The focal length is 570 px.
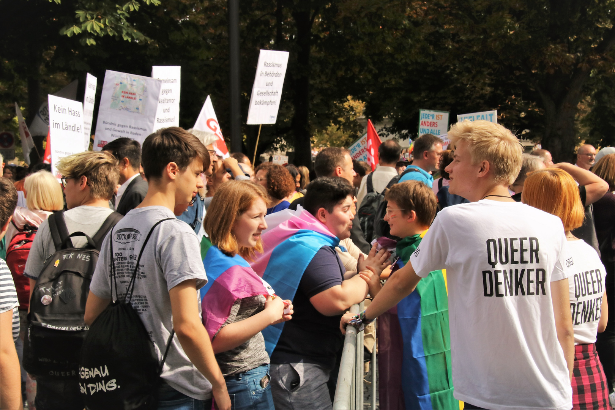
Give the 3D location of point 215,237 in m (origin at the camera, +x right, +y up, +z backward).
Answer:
(-0.41, -0.15, -2.55)

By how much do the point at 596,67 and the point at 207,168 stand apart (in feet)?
52.4

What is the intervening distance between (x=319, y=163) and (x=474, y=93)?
51.6 feet

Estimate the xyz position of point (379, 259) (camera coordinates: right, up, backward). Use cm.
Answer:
(38, -28, -298)

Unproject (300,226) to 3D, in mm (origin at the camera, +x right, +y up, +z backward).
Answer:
(-35, -110, -2896)

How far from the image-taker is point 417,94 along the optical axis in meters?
21.0

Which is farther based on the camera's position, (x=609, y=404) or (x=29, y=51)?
(x=29, y=51)

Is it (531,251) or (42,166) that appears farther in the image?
(42,166)

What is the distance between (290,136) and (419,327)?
678 inches

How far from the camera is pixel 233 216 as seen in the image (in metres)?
2.58

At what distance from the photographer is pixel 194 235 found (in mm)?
2180

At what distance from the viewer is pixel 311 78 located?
1980 cm

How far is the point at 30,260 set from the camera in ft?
9.96

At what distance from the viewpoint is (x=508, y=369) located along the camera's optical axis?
2.12 metres

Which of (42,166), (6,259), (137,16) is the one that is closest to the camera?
(6,259)

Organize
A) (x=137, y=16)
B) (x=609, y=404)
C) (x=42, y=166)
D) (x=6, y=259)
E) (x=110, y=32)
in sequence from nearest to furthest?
(x=609, y=404), (x=6, y=259), (x=42, y=166), (x=110, y=32), (x=137, y=16)

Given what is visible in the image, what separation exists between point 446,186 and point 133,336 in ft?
11.8

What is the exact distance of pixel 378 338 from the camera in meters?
3.12

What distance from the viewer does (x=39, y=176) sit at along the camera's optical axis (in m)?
4.23

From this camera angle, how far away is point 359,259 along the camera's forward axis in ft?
10.4

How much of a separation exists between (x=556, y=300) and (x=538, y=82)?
16396mm

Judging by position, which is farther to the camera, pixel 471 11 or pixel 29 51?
pixel 471 11

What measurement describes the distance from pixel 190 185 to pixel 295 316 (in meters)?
0.87
